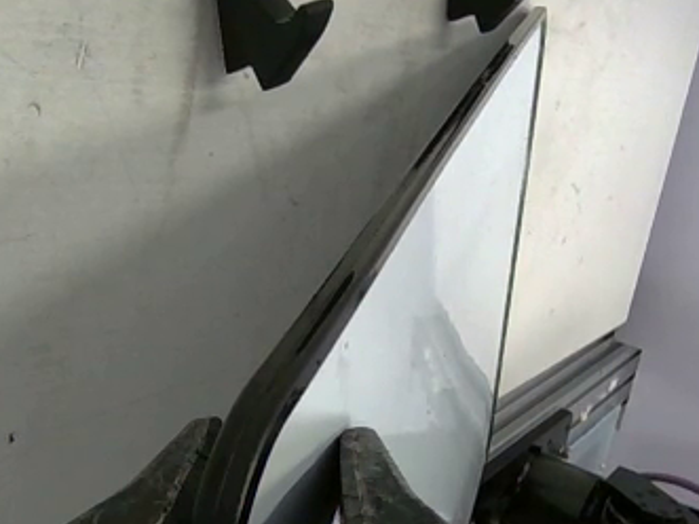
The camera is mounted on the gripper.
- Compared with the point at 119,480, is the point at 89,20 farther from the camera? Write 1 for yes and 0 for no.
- 0
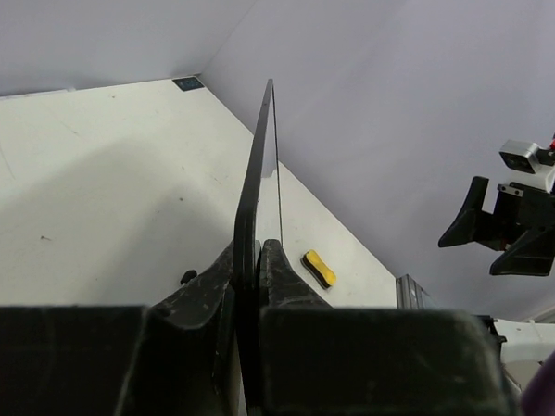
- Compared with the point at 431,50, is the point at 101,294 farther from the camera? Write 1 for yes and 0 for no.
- 0
